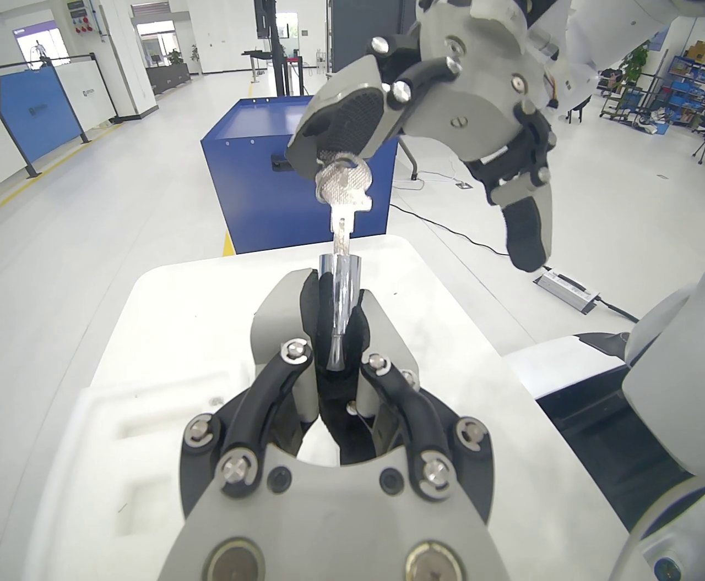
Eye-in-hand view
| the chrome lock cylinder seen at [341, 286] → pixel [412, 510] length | 7.8 centimetres |
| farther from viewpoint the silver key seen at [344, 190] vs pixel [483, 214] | pixel [483, 214] |
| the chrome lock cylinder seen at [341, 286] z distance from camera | 11.2 centimetres |
